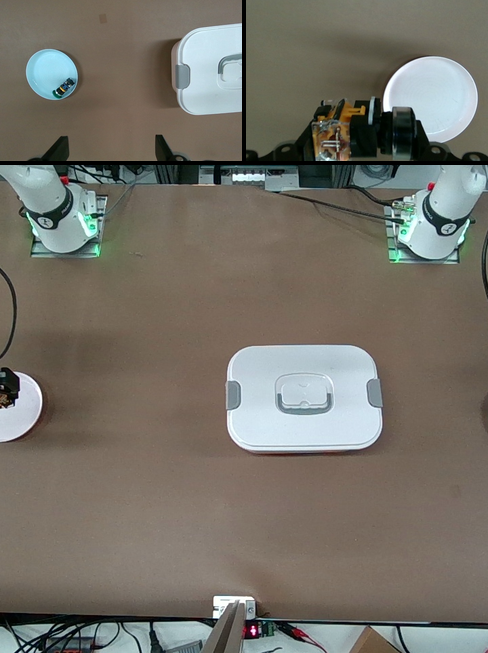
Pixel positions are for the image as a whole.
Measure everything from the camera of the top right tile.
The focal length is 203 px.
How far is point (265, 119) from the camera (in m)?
0.42
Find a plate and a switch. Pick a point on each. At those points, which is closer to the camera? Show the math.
Plate: at (438, 94), depth ~ 40.7 cm
Switch: at (362, 133), depth ~ 12.5 cm
Comparison: 12.5 < 40.7
Closer: switch
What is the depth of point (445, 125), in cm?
41.9
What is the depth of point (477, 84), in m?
0.41
